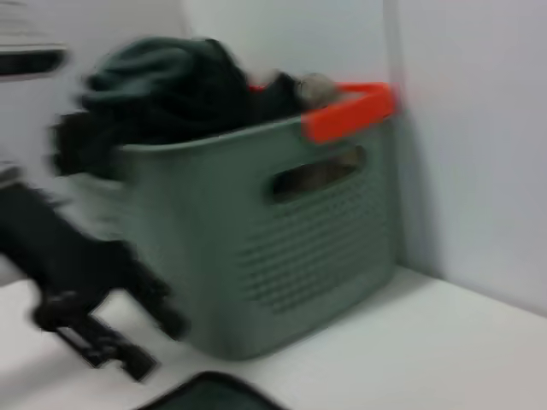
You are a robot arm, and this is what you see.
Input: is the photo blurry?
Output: yes, the whole picture looks pretty blurry.
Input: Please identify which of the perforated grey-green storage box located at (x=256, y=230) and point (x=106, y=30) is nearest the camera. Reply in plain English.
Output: Pretty sure it's the perforated grey-green storage box located at (x=256, y=230).
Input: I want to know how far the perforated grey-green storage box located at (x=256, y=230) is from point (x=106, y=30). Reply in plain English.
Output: roughly 41.5 cm
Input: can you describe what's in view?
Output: a grey-green plastic basket with small holes in its side sits on a white surface near pale walls, with dark fabric piled in it and a bright orange-red piece over one corner of the rim. a black gripper reaches in from the left, and part of a dark object with a rounded edge shows at the bottom.
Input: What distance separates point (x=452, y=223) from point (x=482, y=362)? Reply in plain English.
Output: Straight line: 13.7 cm.
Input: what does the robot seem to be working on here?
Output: probably handling laundry
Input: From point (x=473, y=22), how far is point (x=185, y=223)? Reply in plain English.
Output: My estimate is 27.6 cm.
